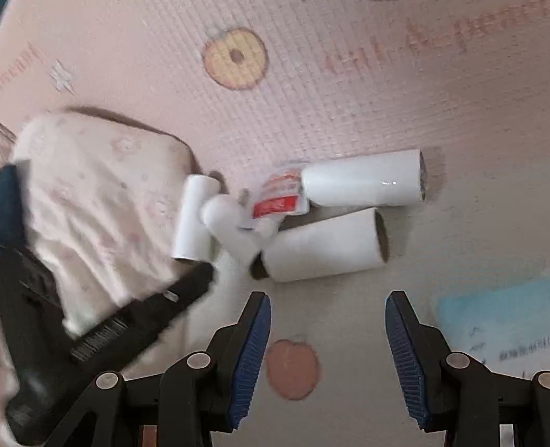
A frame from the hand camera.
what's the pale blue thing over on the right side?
it's a flat, light blue object with some pale lettering on it, partly cut off by the edge of the photo.
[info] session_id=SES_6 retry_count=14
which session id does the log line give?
the session id is SES_6.
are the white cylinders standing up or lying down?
they're lying down on their sides.
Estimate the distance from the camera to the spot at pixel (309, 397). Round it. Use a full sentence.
The camera depth at the spot at pixel (309, 397) is 24 cm.
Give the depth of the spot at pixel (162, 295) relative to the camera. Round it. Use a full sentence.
Relative to the camera, the spot at pixel (162, 295) sits at a depth of 22 cm.
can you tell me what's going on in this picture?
a black and blue gripper is reaching over a surface with a few white cylinders, a small white and red item, a pale blue flat object and some patterned fabric.
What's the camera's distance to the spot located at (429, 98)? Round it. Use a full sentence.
The camera is separated from the spot located at (429, 98) by 22 cm.
